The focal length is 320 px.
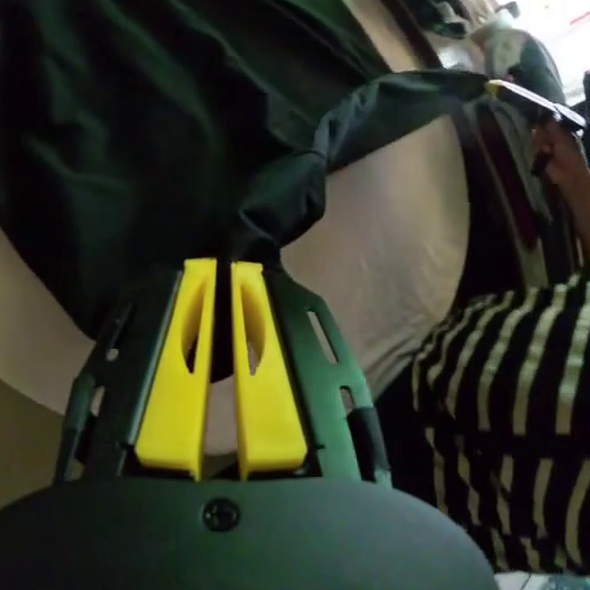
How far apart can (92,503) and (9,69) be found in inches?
15.05

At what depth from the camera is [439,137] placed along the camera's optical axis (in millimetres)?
626

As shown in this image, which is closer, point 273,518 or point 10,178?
point 273,518

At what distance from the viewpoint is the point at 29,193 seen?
20.0 centimetres

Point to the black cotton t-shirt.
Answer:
[128, 74]

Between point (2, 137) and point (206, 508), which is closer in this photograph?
point (206, 508)

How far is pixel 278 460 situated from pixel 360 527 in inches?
0.91

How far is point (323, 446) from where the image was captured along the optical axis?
0.07 m

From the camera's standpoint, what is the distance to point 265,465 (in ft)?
0.21

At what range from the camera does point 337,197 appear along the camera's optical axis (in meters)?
0.42

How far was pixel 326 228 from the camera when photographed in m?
0.40

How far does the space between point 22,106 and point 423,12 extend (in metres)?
0.99

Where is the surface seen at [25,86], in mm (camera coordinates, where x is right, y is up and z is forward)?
(-246, 199, 187)

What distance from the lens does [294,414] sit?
0.244 ft

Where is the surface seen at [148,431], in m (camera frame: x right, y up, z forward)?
(-0.031, -0.031, 0.063)

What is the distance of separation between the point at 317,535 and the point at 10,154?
0.34 meters

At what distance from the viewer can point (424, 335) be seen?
1.590 feet

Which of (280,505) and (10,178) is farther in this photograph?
(10,178)
